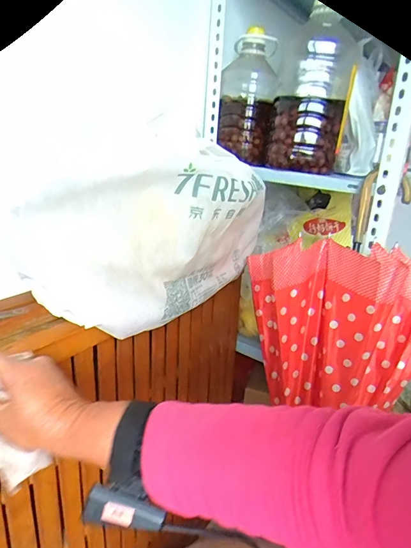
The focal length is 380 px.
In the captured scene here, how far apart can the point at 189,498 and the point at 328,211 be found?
3.415ft

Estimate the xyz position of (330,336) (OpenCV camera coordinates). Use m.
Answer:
(0.186, 0.092, 0.564)

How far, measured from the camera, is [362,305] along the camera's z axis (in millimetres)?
523

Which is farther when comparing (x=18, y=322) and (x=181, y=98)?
(x=181, y=98)

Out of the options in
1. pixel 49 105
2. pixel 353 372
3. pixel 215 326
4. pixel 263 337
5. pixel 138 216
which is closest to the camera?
pixel 138 216

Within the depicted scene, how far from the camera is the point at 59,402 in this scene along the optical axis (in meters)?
0.360

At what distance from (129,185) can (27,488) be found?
0.400 m

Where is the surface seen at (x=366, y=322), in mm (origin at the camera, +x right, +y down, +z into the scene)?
(221, 67, 521)

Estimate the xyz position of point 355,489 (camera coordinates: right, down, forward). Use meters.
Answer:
(0.095, 0.136, 0.240)

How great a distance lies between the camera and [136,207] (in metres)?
0.469

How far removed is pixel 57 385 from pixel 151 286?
170 millimetres

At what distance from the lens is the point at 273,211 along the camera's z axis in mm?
1052

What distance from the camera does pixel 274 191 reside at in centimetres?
102.1

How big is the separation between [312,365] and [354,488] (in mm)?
360

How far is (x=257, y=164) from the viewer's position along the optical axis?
2.680 feet

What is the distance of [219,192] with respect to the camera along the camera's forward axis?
50.3 centimetres

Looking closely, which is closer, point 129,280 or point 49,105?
point 129,280

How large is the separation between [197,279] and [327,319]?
0.672 ft

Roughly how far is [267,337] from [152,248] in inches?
11.39

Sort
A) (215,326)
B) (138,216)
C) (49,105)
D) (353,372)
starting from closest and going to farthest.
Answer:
(138,216)
(353,372)
(215,326)
(49,105)

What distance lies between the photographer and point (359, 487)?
239 mm

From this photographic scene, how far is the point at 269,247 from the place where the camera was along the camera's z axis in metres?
1.012
